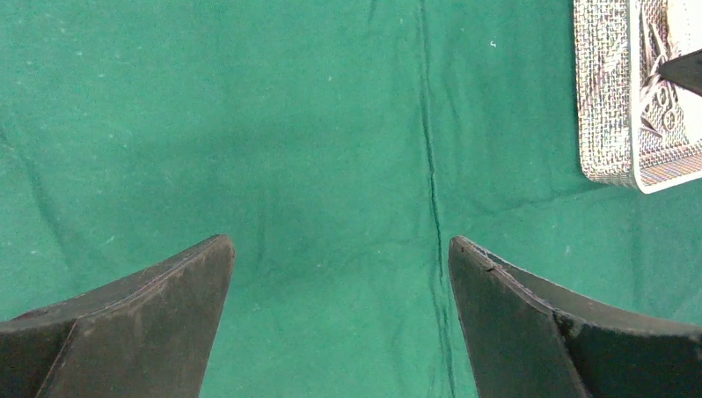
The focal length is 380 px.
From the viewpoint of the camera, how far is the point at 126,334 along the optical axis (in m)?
0.080

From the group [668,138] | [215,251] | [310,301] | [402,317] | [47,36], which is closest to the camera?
[215,251]

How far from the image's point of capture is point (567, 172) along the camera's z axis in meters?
0.435

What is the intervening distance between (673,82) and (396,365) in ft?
1.303

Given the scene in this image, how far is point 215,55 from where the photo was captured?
278 millimetres

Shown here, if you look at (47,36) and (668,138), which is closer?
(47,36)

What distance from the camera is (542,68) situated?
0.404m

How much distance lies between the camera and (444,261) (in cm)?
37.8

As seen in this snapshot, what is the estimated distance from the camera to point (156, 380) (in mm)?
92

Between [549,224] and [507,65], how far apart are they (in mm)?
185

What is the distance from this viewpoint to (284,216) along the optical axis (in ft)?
1.016

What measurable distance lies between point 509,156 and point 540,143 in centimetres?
4.6

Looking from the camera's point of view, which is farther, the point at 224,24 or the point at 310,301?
the point at 310,301

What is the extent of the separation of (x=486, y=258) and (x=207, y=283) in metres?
0.088

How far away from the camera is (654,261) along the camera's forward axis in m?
0.519

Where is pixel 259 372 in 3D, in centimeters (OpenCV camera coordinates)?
(-7.6, 14.3, 31.5)

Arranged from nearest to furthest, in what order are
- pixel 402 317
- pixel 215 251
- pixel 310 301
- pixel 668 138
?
pixel 215 251 < pixel 310 301 < pixel 402 317 < pixel 668 138

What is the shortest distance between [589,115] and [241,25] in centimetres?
36.8

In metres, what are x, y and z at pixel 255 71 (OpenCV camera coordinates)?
(-0.073, -0.097, 0.290)

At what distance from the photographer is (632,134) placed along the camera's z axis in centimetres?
36.9

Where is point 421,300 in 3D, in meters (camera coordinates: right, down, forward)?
(0.069, 0.099, 0.372)

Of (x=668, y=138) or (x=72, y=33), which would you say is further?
(x=668, y=138)

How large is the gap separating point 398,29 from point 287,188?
0.170 m
